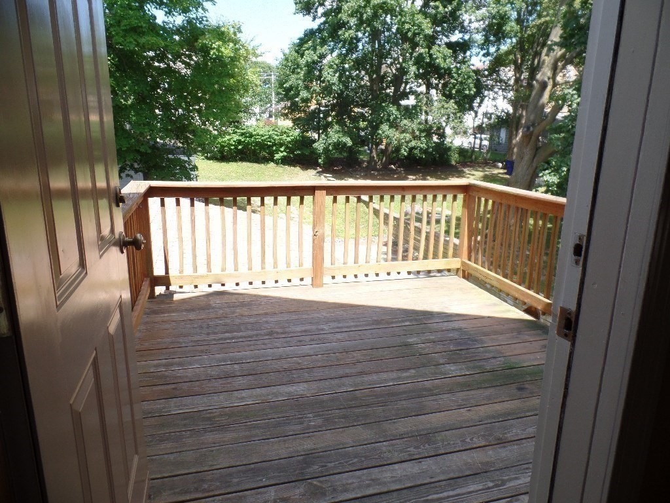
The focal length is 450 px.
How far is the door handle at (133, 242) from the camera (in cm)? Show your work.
Edges: (119, 242), (144, 242)
Physical size ≈ 7.9 cm
Size in pixels = 144 - 119 = 25 px
Distance from the camera = focal length × physical size / size in pixels = 450 × 7.9 / 25 = 142.2 cm
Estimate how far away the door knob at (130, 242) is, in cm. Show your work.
Edges: (119, 242), (144, 242)
Physical size ≈ 7.9 cm
Size in pixels = 144 - 119 = 25 px
Distance from the camera = focal length × physical size / size in pixels = 450 × 7.9 / 25 = 142.2 cm
